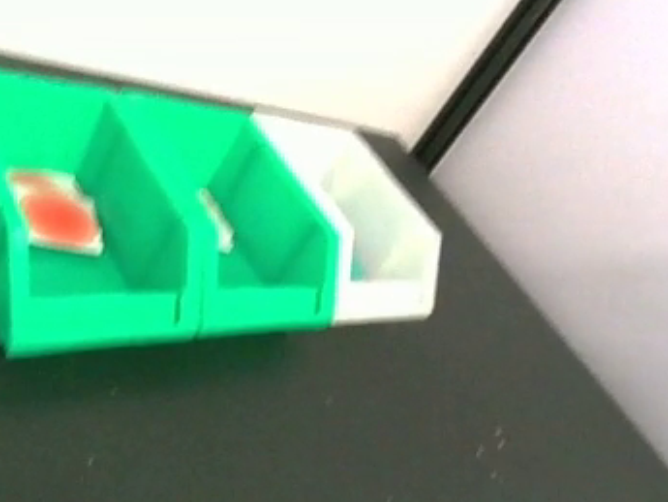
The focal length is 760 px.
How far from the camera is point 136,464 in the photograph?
15.76 inches

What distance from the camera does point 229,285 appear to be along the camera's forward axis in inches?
22.16

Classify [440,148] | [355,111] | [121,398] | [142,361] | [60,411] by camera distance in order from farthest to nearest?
[440,148] > [355,111] > [142,361] > [121,398] > [60,411]

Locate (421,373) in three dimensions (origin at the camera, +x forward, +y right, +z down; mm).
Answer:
(614, 70, 99)

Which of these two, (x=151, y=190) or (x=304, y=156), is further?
(x=304, y=156)

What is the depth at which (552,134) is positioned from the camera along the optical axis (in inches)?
35.98

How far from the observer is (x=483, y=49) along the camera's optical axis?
966 millimetres

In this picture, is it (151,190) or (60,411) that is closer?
(60,411)

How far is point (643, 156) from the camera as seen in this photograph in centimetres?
83.5

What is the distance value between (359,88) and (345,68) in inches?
1.50

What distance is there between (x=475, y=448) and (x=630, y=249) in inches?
14.59

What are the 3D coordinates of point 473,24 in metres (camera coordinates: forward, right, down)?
(0.927, 0.162, -0.262)

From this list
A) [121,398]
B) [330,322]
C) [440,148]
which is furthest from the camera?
[440,148]

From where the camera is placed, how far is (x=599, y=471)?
64.6 centimetres

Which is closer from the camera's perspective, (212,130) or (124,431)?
(124,431)

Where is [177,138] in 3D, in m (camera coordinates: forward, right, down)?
(0.585, -0.119, -0.084)

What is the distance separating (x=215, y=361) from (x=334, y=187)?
0.26 metres

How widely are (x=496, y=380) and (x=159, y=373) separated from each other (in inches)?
12.88

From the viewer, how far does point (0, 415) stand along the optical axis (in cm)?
37.9

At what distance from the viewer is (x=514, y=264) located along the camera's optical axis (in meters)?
0.94

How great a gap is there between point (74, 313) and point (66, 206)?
136mm

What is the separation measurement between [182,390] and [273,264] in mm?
152

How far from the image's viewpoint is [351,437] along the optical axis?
1.678ft
